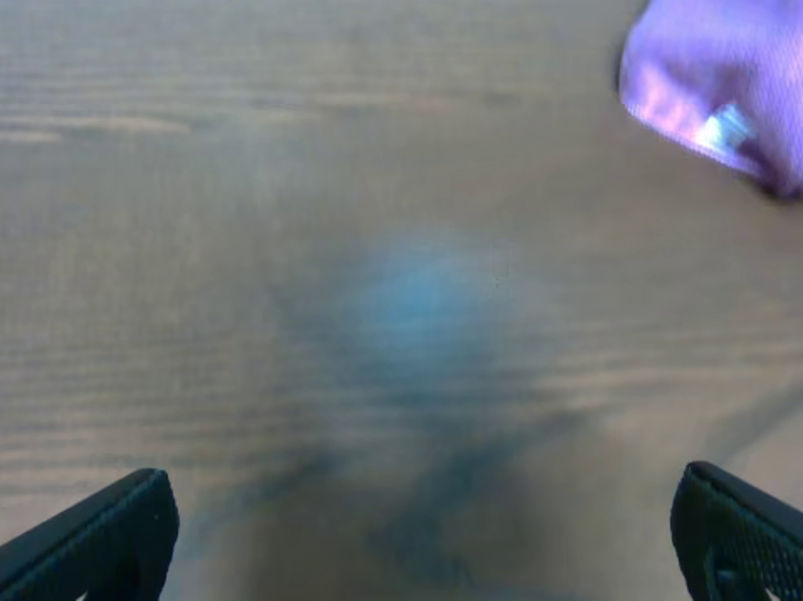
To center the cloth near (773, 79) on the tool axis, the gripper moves 6 inches to the right and 2 inches up.
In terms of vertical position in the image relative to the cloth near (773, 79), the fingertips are further down.
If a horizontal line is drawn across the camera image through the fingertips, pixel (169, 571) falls below it.
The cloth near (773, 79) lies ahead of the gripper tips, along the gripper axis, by 8 inches.
